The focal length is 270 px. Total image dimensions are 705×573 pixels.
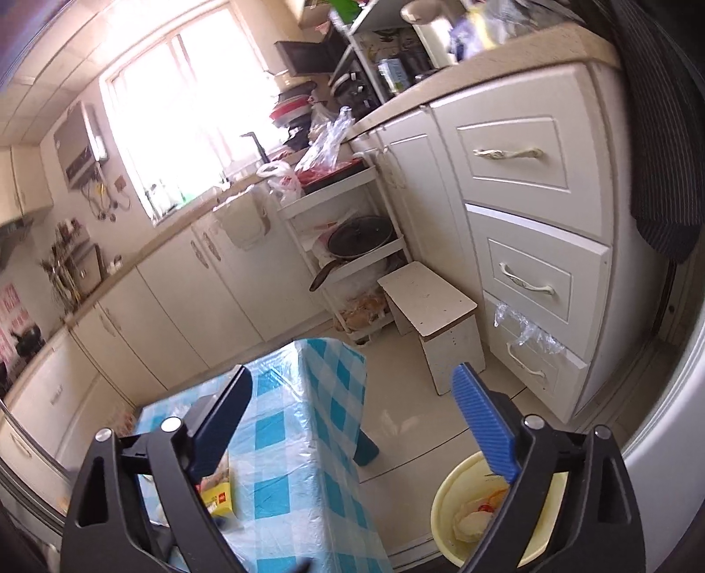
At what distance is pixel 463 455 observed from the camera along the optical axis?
1.856 feet

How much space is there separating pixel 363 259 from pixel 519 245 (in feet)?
2.031

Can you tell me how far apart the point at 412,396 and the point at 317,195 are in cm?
71.0

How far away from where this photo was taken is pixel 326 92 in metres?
1.228

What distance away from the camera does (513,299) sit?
488mm

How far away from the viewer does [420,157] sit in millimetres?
571

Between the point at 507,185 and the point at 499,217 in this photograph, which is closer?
the point at 507,185

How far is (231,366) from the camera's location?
1294 mm

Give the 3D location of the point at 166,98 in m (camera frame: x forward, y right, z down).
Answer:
(1.108, -1.240, -1.310)

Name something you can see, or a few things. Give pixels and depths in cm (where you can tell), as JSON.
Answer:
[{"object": "beige floor", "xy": [419, 423], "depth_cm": 70.8}, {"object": "blue-and-white checked cloth", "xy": [309, 463], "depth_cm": 27.9}, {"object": "desk", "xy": [282, 445], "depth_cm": 31.8}, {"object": "window", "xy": [176, 110]}]

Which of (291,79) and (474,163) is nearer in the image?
(474,163)

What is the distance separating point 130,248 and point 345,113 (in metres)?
1.605

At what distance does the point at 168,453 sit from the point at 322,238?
3.443 feet

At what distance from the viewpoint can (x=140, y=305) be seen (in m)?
1.039

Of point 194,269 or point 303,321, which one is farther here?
point 303,321

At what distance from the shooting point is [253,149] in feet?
4.643

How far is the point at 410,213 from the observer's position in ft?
2.735

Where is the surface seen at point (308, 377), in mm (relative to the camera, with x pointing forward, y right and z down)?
(440, -75, 140)
